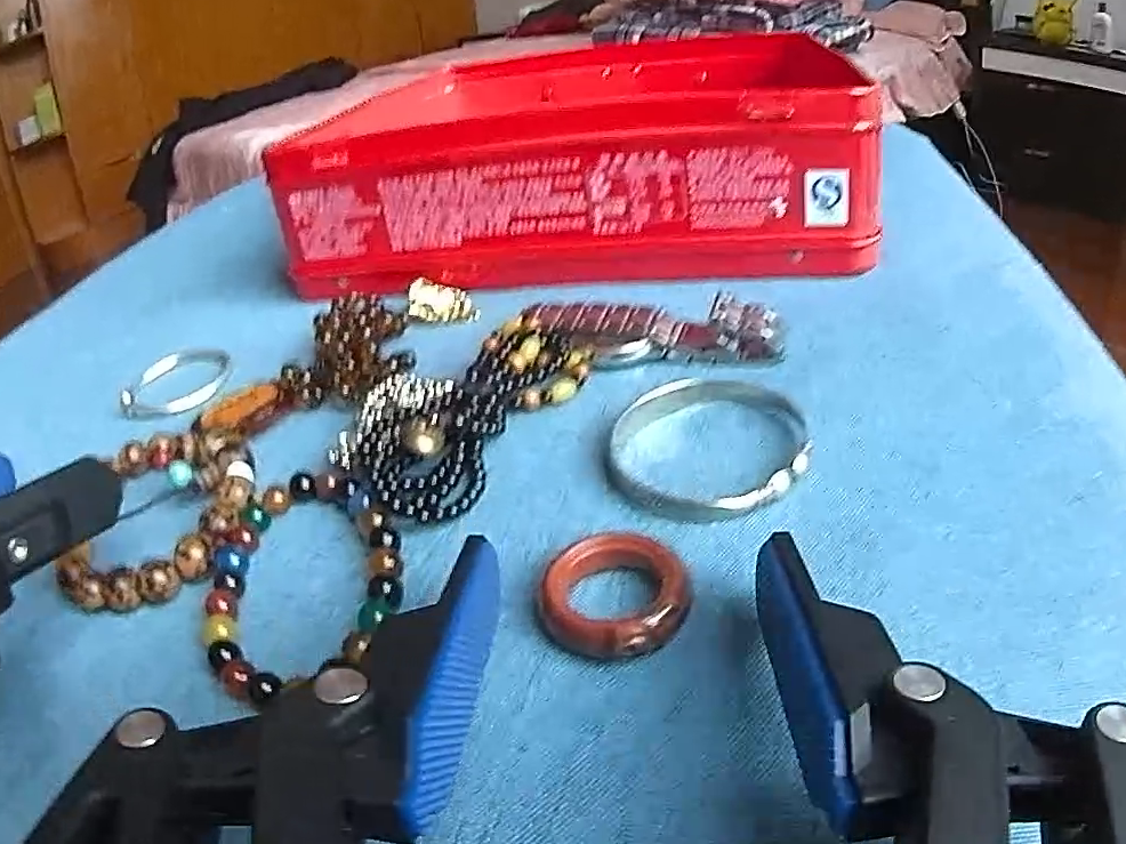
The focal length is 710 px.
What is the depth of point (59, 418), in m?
0.219
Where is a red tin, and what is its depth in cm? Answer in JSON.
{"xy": [582, 186], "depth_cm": 24.0}
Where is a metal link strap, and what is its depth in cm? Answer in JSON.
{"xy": [660, 323], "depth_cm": 21.4}
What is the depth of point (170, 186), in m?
1.594
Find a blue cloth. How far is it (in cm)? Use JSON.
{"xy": [1026, 460], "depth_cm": 15.0}
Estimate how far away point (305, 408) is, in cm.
20.7
